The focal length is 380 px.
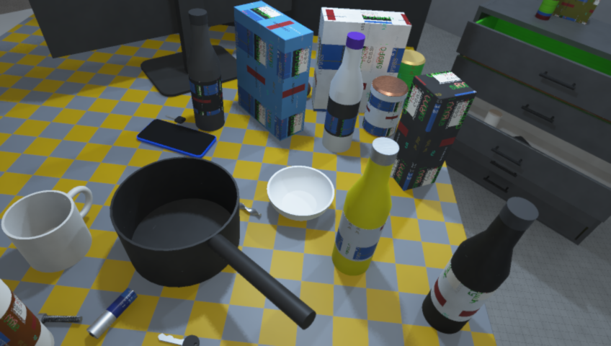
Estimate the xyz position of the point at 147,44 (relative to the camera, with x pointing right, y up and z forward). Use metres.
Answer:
(-0.422, 0.343, 1.007)

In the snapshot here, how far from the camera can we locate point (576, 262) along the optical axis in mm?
1509

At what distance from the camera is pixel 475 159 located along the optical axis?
164.2cm

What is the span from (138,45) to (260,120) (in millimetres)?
461

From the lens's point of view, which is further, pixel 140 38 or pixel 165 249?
pixel 140 38

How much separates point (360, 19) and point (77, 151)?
58.9 cm

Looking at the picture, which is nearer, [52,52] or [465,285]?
[465,285]

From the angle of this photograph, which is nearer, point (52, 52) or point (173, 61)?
point (52, 52)

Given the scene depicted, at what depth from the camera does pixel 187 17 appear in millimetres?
811

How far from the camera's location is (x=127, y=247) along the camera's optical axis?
0.49 meters

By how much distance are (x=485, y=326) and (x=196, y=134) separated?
59.6 cm

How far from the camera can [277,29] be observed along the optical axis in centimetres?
64.3

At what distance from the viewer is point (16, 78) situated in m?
0.85

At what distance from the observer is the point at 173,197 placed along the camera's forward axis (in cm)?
62.7

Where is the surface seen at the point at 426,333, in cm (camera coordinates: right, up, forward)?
(16.5, -21.8, 51.3)

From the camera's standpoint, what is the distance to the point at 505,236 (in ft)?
1.27

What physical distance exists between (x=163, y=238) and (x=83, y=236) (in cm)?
10.8
